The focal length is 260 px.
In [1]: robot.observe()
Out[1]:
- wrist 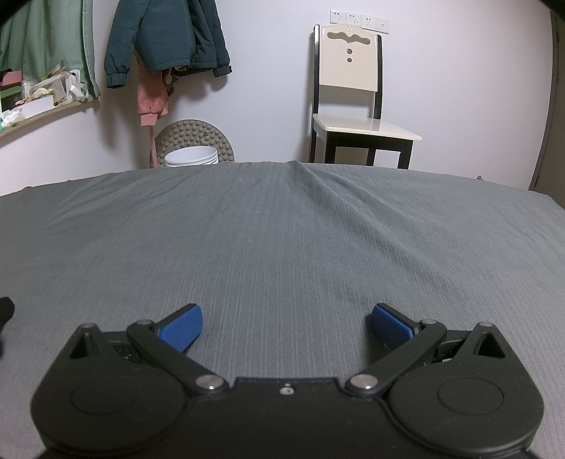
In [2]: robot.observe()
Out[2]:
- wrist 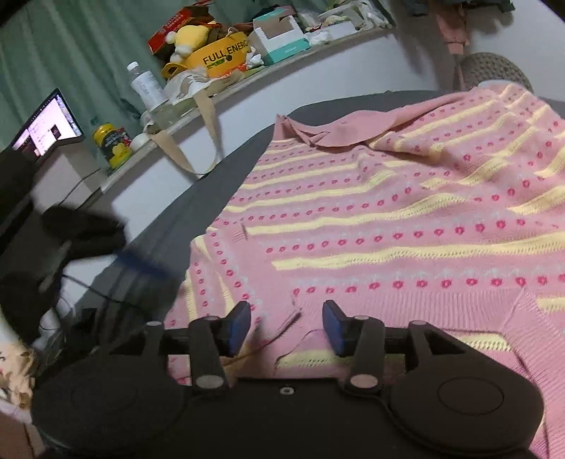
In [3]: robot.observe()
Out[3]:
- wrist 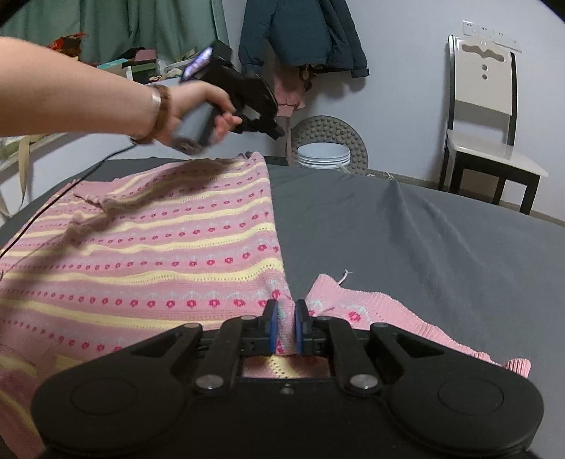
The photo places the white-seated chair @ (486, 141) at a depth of 33.8 inches.
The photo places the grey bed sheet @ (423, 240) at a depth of 8.7 inches.
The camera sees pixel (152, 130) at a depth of 9.1 inches.
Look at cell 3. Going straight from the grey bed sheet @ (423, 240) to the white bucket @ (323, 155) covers 37.9 inches.
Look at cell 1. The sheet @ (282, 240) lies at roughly 7.9 inches from the camera.
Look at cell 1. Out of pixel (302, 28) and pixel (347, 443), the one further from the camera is pixel (302, 28).
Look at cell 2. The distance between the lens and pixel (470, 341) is 4.3 inches.
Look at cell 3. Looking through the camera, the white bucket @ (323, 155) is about 43.4 inches away.
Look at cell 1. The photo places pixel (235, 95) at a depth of 47.7 inches.
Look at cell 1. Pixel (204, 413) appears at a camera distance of 1.8 inches.
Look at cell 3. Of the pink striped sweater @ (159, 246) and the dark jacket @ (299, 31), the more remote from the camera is the dark jacket.
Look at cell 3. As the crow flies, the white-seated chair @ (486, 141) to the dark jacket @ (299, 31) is 36.6 inches.
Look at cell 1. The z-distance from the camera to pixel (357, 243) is 7.9 inches.
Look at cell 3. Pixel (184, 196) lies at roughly 12.4 inches from the camera.
